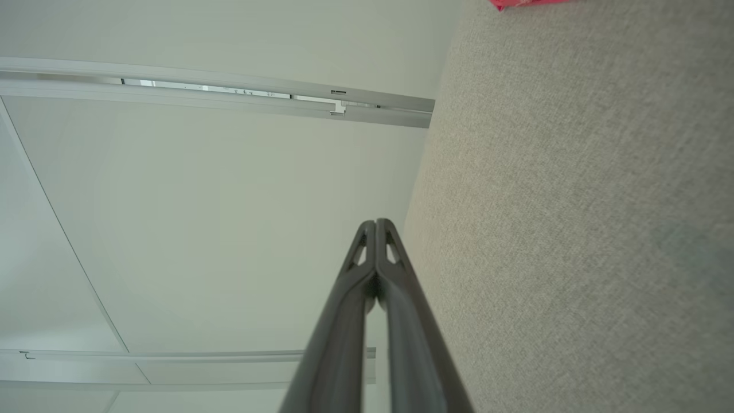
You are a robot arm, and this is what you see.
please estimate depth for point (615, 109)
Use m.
0.127 meters
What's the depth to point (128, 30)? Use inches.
21.6 inches
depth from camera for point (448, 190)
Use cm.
29.2 centimeters
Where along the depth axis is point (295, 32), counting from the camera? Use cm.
57.9 centimeters
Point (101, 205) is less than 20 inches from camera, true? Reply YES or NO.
NO
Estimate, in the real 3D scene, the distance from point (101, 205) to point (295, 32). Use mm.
688 millimeters
